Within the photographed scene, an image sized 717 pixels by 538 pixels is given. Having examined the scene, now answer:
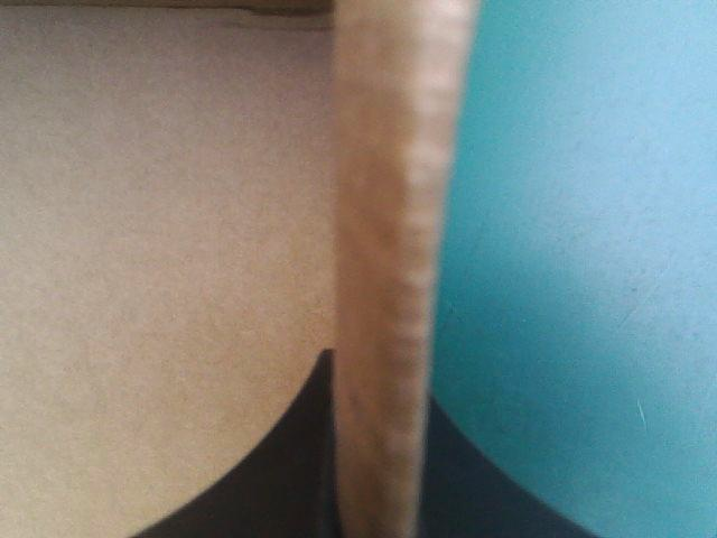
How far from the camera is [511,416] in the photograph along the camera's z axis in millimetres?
279

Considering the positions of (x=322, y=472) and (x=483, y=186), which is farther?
(x=483, y=186)

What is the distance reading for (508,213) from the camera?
29.8 centimetres

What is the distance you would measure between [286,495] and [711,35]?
302mm

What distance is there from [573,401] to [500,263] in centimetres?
7.6

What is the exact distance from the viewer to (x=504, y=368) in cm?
28.5

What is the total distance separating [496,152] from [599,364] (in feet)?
0.400

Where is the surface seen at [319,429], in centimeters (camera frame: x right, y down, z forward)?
(-0.6, 2.9, 8.5)

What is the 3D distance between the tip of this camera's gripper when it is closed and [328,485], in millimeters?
51

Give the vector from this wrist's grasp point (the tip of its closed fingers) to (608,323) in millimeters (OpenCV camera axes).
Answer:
(119, 6, 145)

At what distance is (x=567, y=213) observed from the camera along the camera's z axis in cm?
28.5

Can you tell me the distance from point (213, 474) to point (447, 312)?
162 millimetres

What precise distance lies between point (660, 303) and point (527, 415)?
0.270ft

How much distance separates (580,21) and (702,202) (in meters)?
0.116

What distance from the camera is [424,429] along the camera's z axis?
86 millimetres

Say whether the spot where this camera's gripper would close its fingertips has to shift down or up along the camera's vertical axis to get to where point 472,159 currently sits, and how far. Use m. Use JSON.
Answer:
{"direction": "up", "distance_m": 0.079}

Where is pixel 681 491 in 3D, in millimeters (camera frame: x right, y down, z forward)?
(141, 108, 242)

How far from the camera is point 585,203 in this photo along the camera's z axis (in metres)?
0.282

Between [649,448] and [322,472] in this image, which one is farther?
[649,448]

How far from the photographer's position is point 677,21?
279mm

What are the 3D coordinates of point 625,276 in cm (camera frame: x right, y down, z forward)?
(12.9, 1.6, 26.8)

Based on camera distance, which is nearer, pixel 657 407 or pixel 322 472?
pixel 322 472

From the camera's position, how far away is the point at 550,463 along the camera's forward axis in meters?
0.267

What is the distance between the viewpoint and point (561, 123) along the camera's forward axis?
0.295 m

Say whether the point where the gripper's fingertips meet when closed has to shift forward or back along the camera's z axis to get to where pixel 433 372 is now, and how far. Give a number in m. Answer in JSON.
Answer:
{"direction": "forward", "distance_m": 0.178}
